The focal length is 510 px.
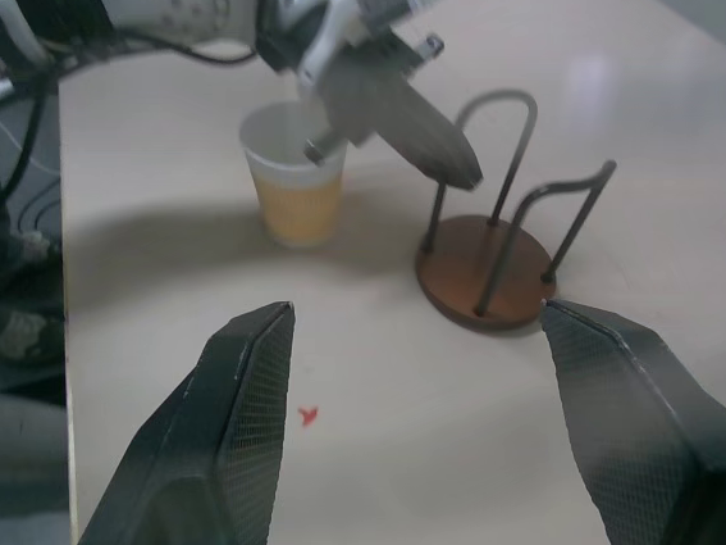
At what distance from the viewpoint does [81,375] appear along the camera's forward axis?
0.999 feet

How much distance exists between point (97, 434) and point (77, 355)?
5.6 centimetres

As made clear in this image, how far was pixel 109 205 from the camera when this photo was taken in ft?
1.281

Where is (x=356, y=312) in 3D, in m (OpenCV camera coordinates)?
(-0.005, 0.027, 0.344)

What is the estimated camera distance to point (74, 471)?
0.890 feet

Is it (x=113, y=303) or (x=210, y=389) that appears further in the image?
(x=113, y=303)

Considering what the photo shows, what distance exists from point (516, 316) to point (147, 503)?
313 mm

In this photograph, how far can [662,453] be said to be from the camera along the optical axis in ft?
0.211

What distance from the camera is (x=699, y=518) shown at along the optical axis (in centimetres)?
6.0

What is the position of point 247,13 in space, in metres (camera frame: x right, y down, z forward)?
(-0.066, -0.149, 0.288)

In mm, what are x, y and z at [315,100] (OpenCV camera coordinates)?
(-28, -100, 295)

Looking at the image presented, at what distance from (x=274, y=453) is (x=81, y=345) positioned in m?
0.284

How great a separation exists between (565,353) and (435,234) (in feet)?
0.972

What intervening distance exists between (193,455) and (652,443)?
59 mm

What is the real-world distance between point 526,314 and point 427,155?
0.432ft

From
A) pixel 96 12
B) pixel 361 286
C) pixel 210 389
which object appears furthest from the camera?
pixel 361 286

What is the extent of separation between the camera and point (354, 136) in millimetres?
301

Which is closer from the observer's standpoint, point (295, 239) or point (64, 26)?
point (64, 26)

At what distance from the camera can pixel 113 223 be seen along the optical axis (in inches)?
14.94

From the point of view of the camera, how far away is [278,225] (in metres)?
0.362

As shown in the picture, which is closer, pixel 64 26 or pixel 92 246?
pixel 64 26

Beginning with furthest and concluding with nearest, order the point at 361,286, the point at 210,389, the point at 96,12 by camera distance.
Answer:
the point at 361,286, the point at 96,12, the point at 210,389

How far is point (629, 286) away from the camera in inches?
14.65
